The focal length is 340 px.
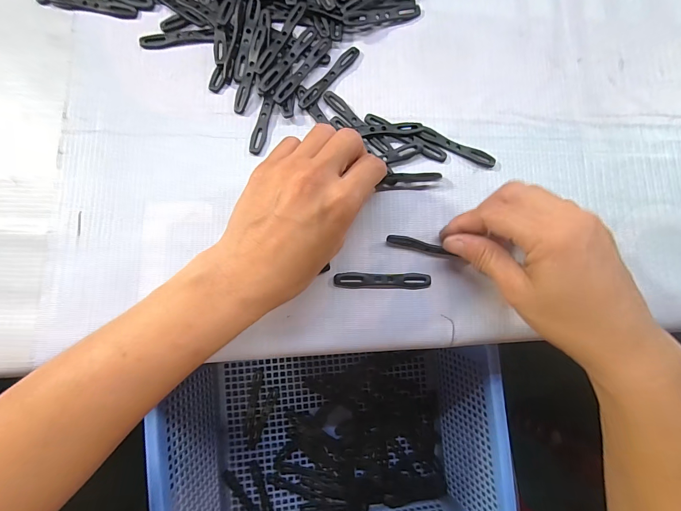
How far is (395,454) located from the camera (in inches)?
15.23

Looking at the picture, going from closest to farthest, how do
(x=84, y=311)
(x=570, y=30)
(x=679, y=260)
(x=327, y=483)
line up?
1. (x=84, y=311)
2. (x=679, y=260)
3. (x=570, y=30)
4. (x=327, y=483)

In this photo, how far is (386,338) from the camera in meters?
0.242

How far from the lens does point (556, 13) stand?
0.925ft

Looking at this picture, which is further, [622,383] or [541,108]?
[541,108]

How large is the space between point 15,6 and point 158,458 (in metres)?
0.369

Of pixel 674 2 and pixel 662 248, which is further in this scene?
pixel 674 2

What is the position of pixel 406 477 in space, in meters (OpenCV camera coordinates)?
(0.076, 0.256, 0.386)

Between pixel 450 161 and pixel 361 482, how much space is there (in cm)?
35.5

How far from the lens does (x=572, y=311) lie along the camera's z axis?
0.173 meters

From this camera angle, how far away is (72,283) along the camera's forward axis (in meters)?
0.231

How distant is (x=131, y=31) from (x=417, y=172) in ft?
0.806

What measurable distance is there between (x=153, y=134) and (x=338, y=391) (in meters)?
0.313

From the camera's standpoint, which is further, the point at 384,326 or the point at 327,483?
the point at 327,483

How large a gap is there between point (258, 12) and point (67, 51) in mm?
147

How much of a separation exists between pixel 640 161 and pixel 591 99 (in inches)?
2.50

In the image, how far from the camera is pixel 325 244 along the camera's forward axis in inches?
7.32

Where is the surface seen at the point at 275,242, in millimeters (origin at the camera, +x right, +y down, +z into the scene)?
(-35, -7, 180)

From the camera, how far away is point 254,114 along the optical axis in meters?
0.257

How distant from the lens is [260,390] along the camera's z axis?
375mm

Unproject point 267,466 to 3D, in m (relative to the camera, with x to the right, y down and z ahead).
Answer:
(-0.081, 0.234, 0.372)

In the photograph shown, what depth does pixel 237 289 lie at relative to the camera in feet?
0.593

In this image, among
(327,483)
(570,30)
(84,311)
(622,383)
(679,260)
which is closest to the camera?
(622,383)
